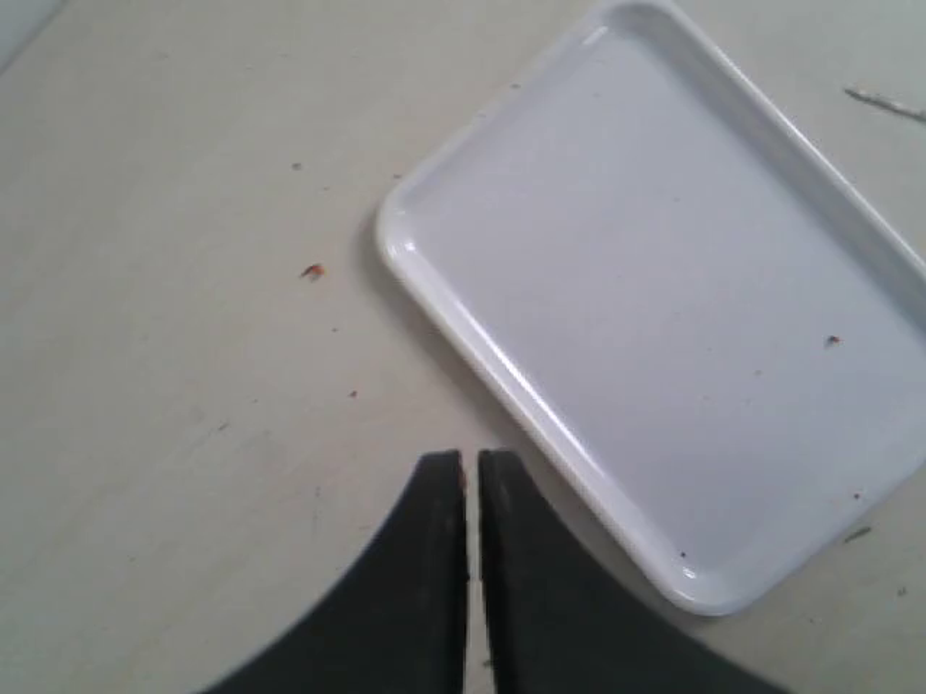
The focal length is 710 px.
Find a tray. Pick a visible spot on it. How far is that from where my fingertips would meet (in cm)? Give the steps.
Where the fingertips would meet: pixel (469, 504), depth ~ 12.0 cm
Tray: pixel (680, 297), depth ~ 35.6 cm
Ahead = object depth - fingertip depth = 35.6 - 12.0 = 23.6 cm
Right of the fingertips ~ 10.9 cm
Down from the fingertips ~ -4.1 cm
Straight-line distance = sqrt(ahead**2 + right**2 + down**2) = sqrt(23.6**2 + 10.9**2 + (-4.1)**2) = 26.3 cm
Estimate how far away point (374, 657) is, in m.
0.064
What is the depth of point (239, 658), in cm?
36.3
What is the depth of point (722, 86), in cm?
35.8
